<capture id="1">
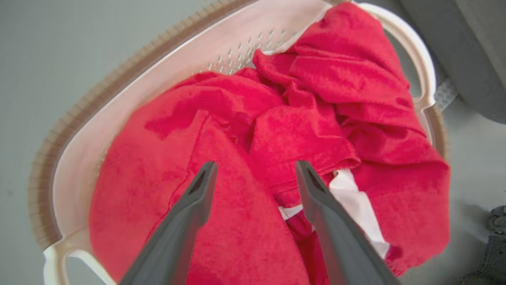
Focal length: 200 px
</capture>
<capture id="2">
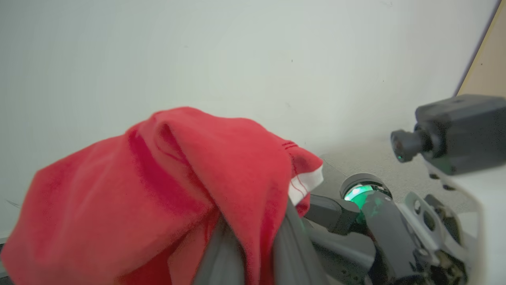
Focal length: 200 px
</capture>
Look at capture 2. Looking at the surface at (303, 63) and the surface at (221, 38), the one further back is the surface at (303, 63).
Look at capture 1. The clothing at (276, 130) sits 16.0 centimetres from the camera.
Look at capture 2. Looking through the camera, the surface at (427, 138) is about 11.1 centimetres away.
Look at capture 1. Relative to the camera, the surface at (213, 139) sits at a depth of 15.1 centimetres.
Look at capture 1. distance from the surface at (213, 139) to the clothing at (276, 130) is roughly 5.0 centimetres
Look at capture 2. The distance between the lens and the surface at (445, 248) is 11.1 centimetres.
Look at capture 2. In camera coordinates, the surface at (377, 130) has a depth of 109.0 centimetres.
